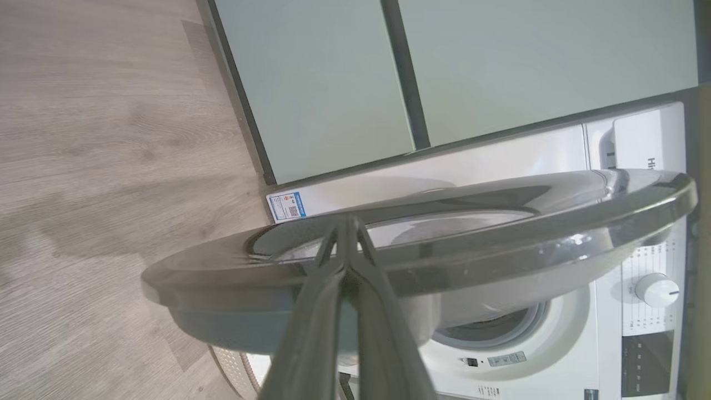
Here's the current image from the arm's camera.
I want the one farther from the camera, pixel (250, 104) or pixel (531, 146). Pixel (250, 104)
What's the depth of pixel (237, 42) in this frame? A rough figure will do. 65 cm
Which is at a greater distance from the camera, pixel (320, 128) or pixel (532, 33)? Pixel (320, 128)
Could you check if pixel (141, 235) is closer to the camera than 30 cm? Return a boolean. False
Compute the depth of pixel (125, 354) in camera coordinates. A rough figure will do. 47 cm
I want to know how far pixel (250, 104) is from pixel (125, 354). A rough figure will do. 57 cm
